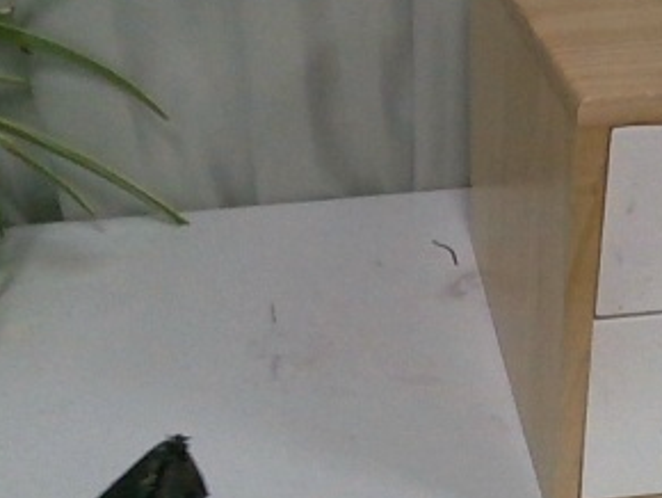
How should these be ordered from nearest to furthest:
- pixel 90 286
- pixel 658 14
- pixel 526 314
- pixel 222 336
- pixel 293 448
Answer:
pixel 658 14 → pixel 526 314 → pixel 293 448 → pixel 222 336 → pixel 90 286

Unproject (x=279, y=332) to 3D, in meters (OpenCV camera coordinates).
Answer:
(-0.029, 0.049, 0.543)

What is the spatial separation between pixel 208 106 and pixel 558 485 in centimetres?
36.0

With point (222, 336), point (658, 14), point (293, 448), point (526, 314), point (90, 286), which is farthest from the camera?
point (90, 286)

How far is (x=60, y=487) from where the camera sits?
453 mm

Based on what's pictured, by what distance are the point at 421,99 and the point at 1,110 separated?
0.274m

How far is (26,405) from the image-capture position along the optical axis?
506mm

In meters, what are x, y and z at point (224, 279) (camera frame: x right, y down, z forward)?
(-0.067, 0.020, 0.592)

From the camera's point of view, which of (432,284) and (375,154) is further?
(375,154)

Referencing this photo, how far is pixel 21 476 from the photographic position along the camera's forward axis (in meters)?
0.461

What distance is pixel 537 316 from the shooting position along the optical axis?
39.0cm

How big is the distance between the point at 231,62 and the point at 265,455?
0.274 metres

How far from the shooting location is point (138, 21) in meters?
0.588

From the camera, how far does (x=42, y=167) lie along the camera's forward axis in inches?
24.54

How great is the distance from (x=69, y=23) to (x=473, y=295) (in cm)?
30.2

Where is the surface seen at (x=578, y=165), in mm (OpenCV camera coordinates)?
(84, -28, 303)

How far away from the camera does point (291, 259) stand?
0.607m

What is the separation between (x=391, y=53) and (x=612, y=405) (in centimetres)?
32.0

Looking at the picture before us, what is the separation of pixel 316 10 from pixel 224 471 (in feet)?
0.973

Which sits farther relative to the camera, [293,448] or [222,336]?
[222,336]

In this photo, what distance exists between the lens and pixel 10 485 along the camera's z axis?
0.457 m

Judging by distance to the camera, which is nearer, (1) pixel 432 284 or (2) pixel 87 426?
(2) pixel 87 426

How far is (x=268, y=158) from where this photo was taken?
648 mm
